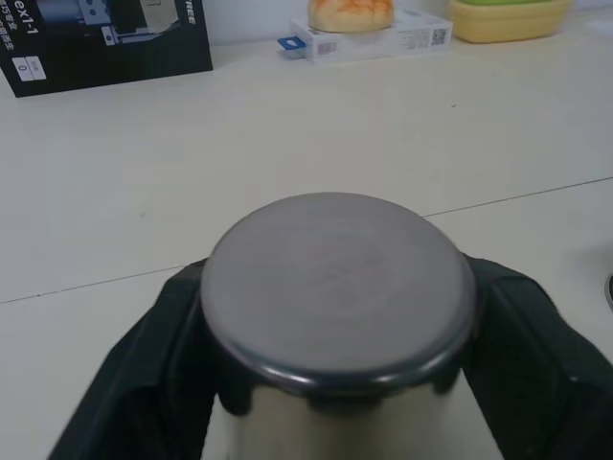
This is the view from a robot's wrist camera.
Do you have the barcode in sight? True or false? true
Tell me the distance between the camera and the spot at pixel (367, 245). about 2.9 inches
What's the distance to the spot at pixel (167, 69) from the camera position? about 16.4 inches
